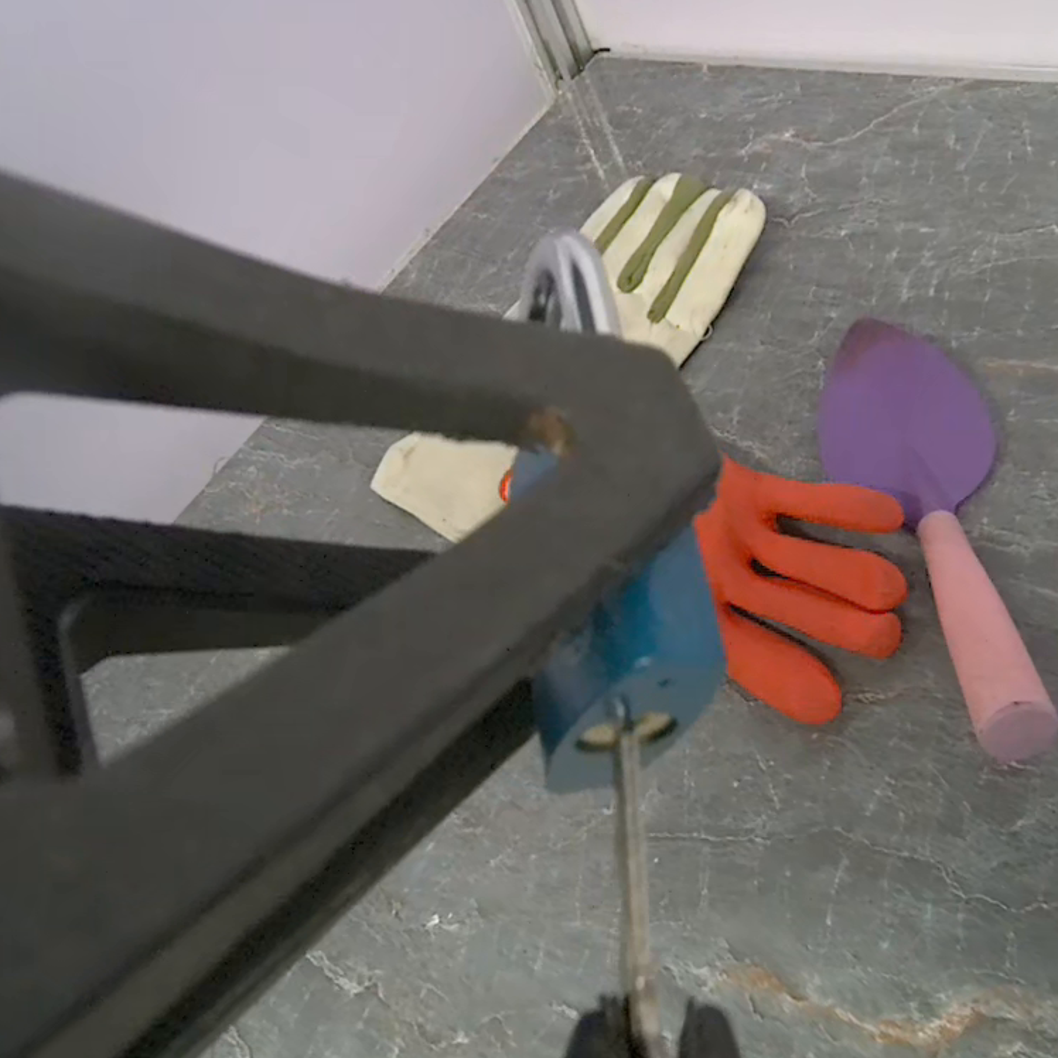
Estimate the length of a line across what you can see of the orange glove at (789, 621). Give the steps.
Real span ≈ 9.1 cm
Edge pixels: (772, 706), (817, 484)
Span in the image = √((817 - 772)² + (706 - 484)²) = 227 px
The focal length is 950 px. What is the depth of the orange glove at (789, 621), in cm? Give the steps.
Depth = focal length × real span / span in the image = 950 × 9.1 / 227 = 38.1 cm
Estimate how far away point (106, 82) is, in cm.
54.1
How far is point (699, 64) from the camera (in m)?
0.68
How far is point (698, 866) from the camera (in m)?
0.35
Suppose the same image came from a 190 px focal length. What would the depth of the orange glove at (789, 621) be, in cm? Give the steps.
Depth = focal length × real span / span in the image = 190 × 9.1 / 227 = 7.6 cm
